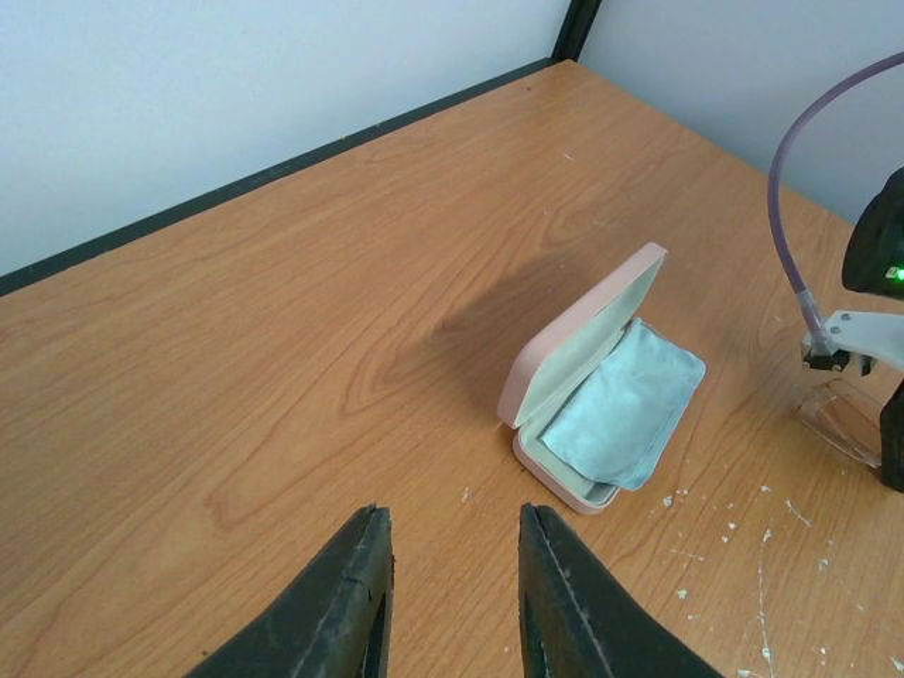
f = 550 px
Is the blue-grey cloth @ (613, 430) sitting left or right of the fingertips? Answer: right
I need to center on the pink case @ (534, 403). Shift left or right? Answer: right
How far should the end effector advance along its axis to be level with the blue-grey cloth? Answer: 0.240 metres
From the tips of the fingers, how far forward along the approach axis is the pink case? Answer: 0.217 metres
